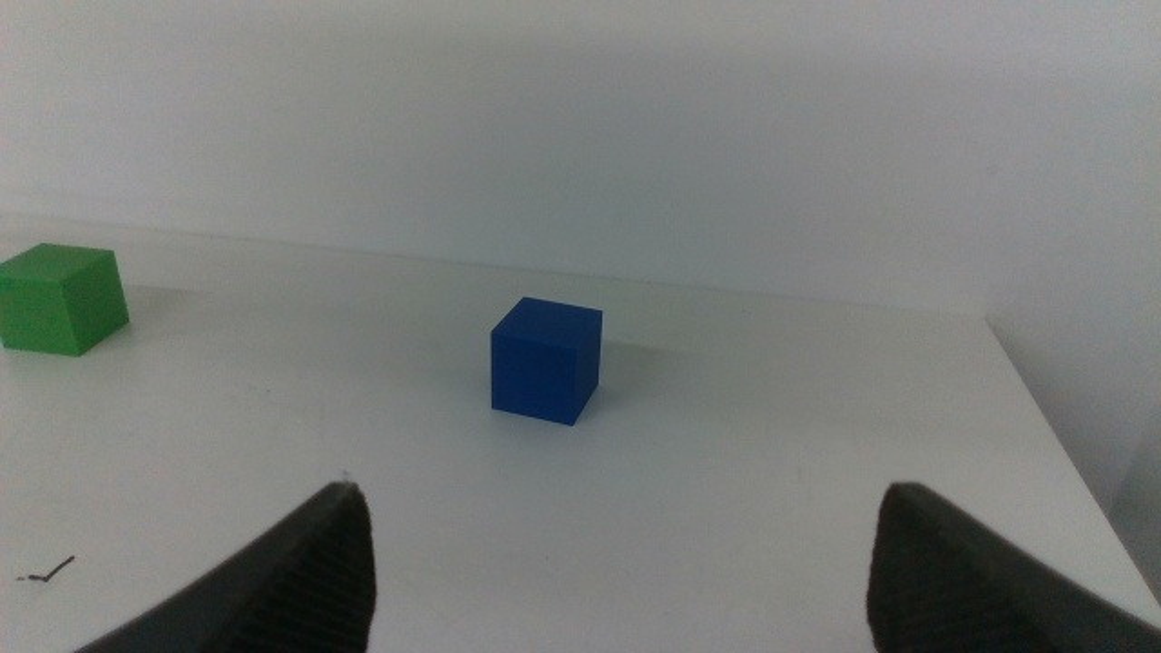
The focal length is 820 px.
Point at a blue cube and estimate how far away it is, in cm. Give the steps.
Pixel: (546, 336)
Opposite edges: (534, 416), (554, 304)
Span in the image = sqrt((554 - 534)^2 + (416 - 304)^2) = 114 px
Physical span: about 6.7 cm
Depth = focal length * physical span / span in the image = 820 * 6.7 / 114 = 48.2 cm
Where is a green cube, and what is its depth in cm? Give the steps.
Pixel: (62, 296)
Opposite edges: (64, 245), (64, 352)
Span in the image = 352 - 245 = 107 px
Physical span: about 7.0 cm
Depth = focal length * physical span / span in the image = 820 * 7.0 / 107 = 53.6 cm
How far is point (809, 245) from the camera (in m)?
0.611
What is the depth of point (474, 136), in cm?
61.5
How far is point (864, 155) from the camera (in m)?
0.577
